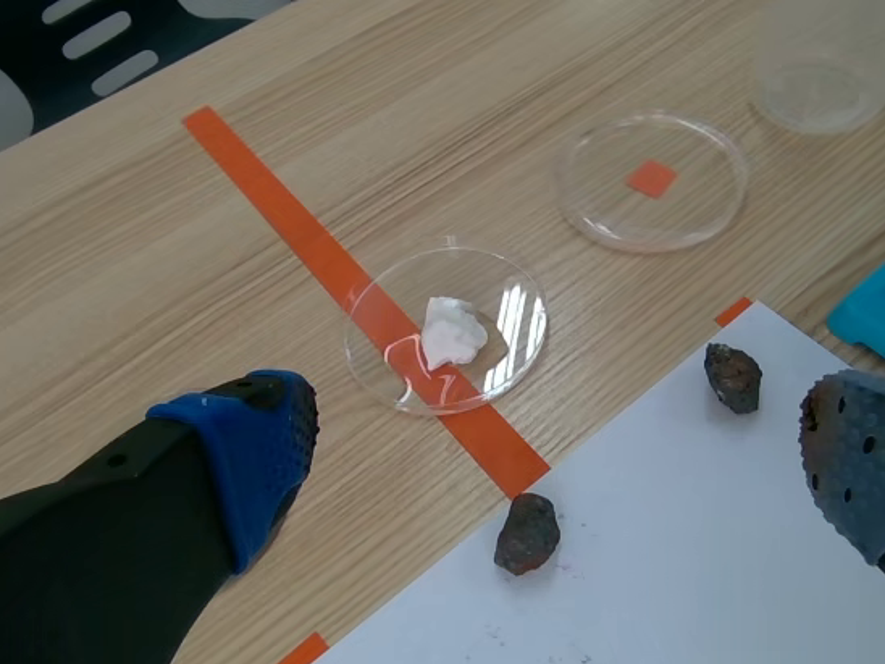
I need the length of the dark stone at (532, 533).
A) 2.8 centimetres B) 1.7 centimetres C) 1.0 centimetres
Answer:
A) 2.8 centimetres
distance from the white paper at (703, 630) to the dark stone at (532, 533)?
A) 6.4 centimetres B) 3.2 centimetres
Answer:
A) 6.4 centimetres
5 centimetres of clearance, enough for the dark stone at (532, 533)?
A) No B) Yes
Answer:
B) Yes
